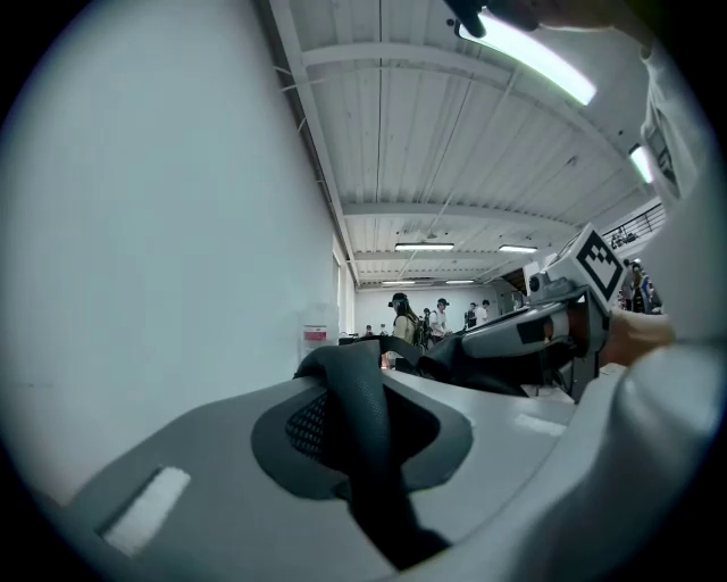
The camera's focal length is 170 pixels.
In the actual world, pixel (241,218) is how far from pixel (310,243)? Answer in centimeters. about 101.6 centimeters
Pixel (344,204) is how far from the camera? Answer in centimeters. about 255.4 centimeters
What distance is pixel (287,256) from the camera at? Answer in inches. about 45.4 inches
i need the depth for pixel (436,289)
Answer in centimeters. about 467.5 centimeters
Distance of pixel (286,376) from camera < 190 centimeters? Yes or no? yes
